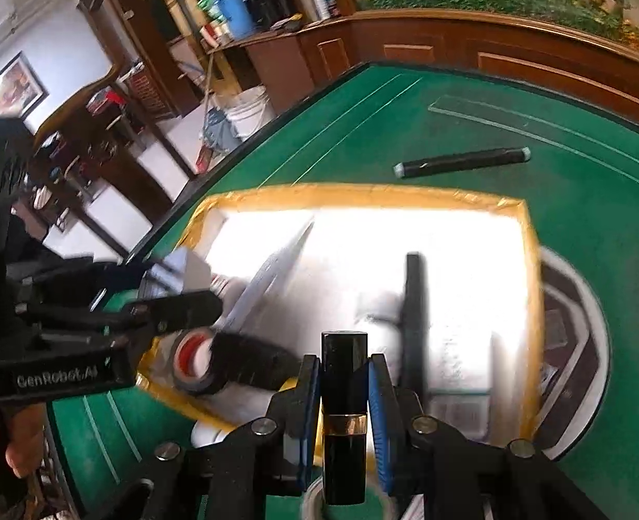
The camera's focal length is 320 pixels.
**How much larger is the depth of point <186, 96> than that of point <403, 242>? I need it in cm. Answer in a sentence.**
The depth offset of point <186, 96> relative to point <403, 242> is 294.9 cm.

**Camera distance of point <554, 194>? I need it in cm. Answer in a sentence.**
The depth of point <554, 194> is 23.9 cm.

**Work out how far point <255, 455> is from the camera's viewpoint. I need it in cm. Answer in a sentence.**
Relative to the camera, point <255, 455> sits at a depth of 6.2 cm.

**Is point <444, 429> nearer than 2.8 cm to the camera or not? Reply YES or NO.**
NO

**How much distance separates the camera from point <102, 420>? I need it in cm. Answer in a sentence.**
Seen from the camera, point <102, 420> lies at a depth of 25.4 cm.

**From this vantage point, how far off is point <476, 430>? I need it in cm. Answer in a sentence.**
Point <476, 430> is at a depth of 12.9 cm.

